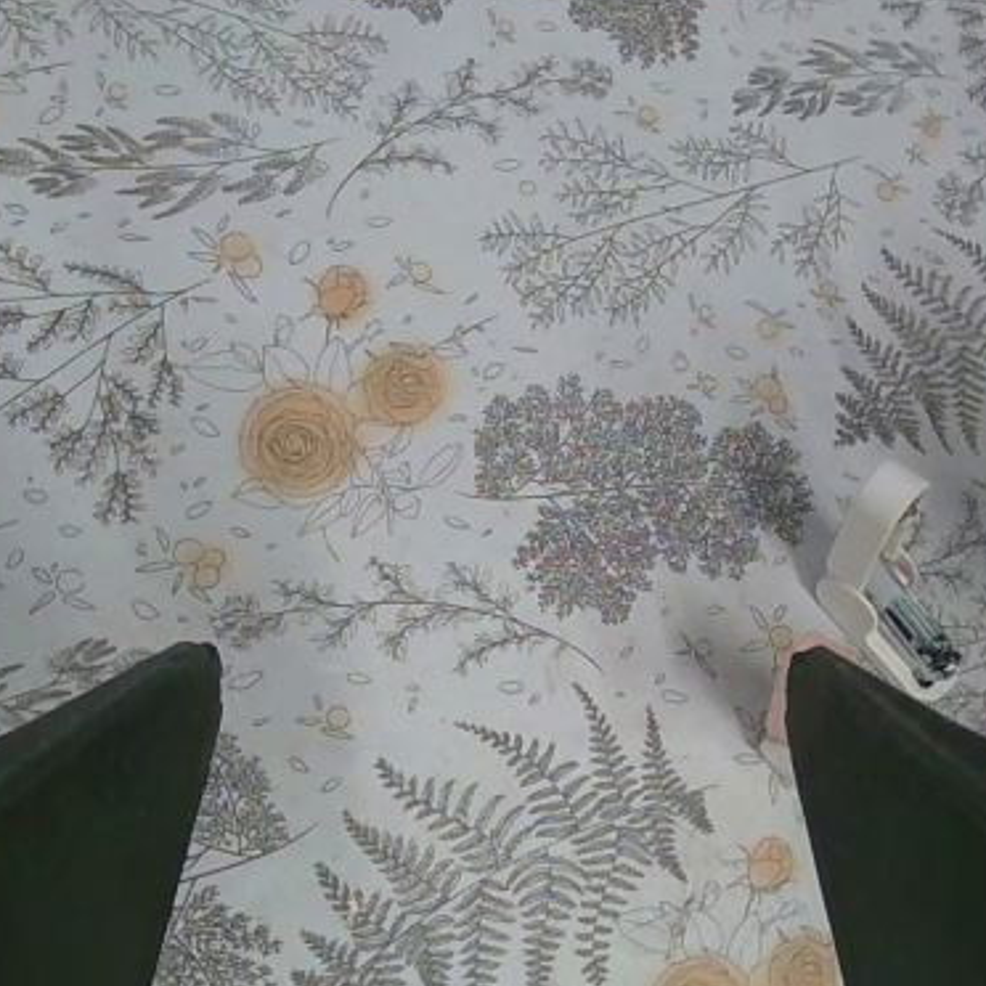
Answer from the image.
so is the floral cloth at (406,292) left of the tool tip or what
Yes
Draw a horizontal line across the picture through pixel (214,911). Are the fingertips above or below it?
Above
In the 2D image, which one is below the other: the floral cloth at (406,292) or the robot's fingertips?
The robot's fingertips
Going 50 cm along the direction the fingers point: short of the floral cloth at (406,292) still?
No
